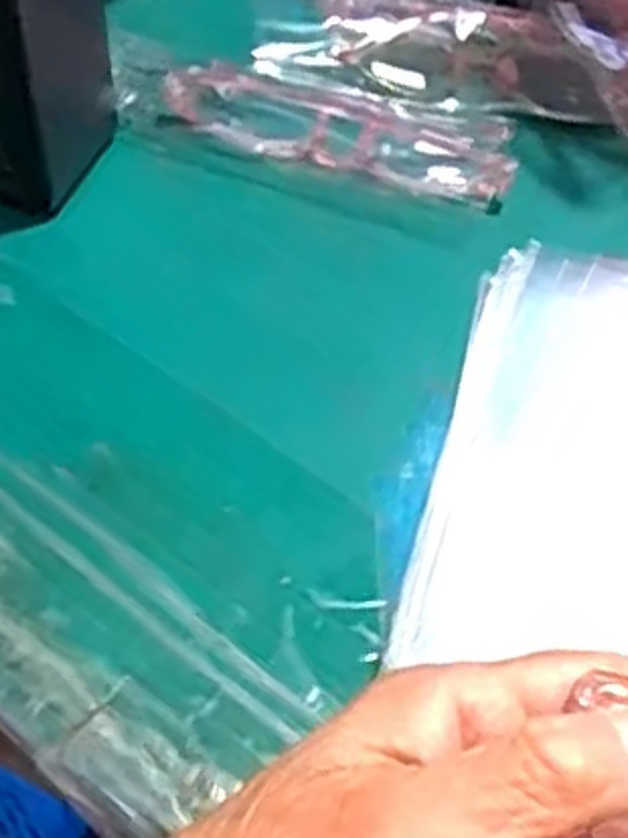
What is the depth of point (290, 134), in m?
0.42
